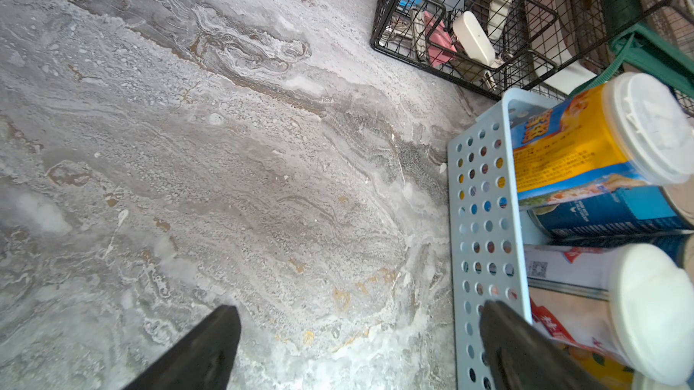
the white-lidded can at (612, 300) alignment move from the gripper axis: 13.2 cm to the right, 3.1 cm down.
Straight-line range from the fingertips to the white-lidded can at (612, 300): 13.8 cm.
